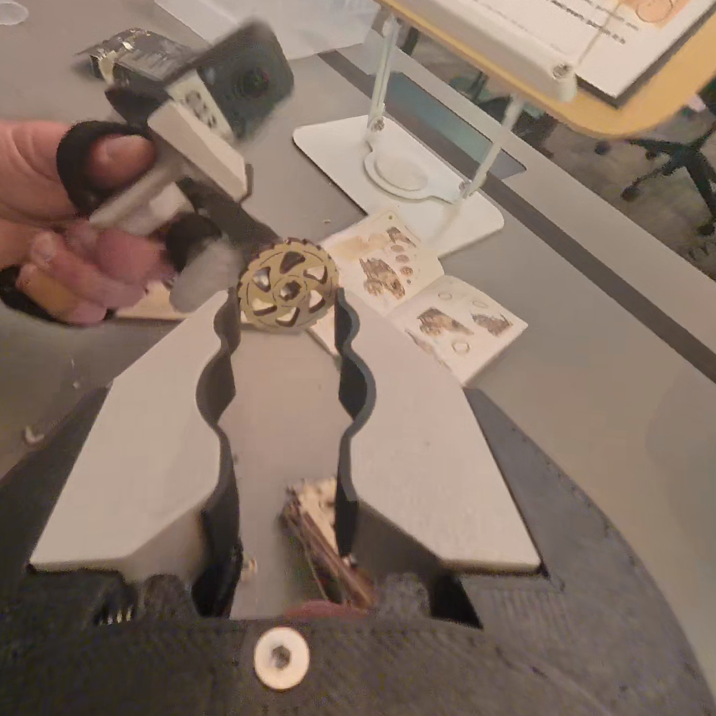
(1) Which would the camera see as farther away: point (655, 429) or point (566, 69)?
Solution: point (655, 429)
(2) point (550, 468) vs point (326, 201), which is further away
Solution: point (326, 201)
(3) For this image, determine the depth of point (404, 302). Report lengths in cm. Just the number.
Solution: 41
